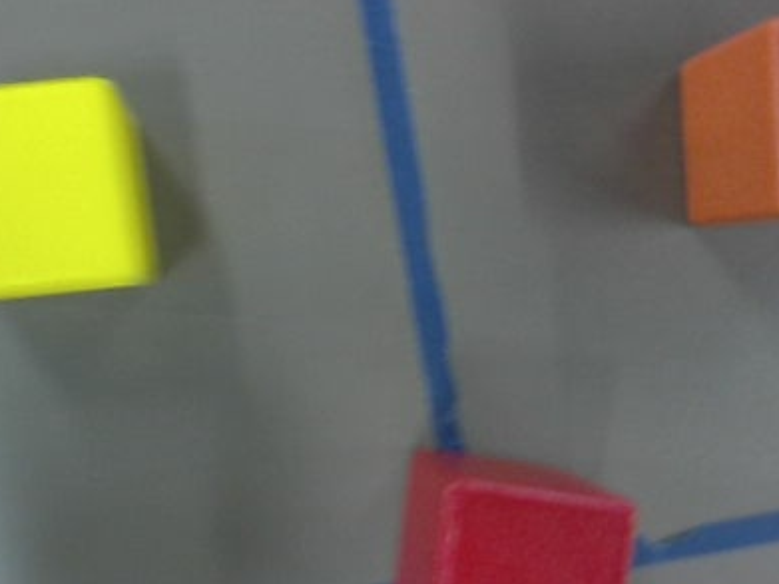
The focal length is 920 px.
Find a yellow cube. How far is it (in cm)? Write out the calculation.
Pixel: (26, 186)
Opposite edges: (15, 85), (36, 293)
Size in the image = sqrt((36 - 15)**2 + (293 - 85)**2) = 209 px
True size ~ 4.9 cm
Distance = focal length * true size / size in the image = 920 * 4.9 / 209 = 21.6 cm
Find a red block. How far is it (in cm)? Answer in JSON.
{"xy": [515, 569], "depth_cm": 23.2}
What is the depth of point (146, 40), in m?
0.263
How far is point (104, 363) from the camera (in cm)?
27.0
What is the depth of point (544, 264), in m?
0.275
